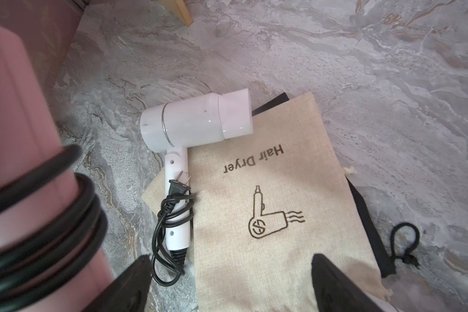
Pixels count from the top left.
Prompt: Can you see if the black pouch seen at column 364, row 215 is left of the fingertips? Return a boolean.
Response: false

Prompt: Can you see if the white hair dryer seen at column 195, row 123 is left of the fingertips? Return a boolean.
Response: true

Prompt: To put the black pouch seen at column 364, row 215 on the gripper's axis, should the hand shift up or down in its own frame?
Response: down

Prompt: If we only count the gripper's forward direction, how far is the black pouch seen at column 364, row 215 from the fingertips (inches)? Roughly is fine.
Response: ~4 inches

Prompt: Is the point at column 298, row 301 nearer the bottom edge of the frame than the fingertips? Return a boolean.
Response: true

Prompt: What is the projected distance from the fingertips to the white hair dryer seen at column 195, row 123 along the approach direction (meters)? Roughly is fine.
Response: ~0.18 meters

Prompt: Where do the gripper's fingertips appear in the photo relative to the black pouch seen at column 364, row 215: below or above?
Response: below

